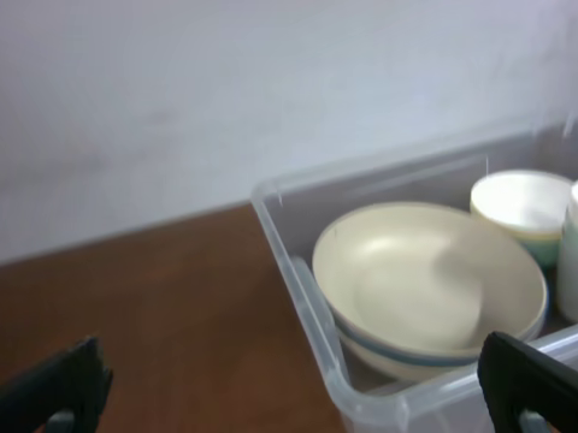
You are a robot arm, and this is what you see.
<question>Which horizontal and vertical shift centers the end effector on the container near (447, 398)? (Unit: mm) Return JSON. Count left and down as positive.</question>
<answer>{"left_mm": -77, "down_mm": 98}</answer>
<question>how far is the container near (447, 398) in front of gripper along the direction its pointing
(Unit: mm) Return JSON.</question>
<answer>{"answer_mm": 67}</answer>
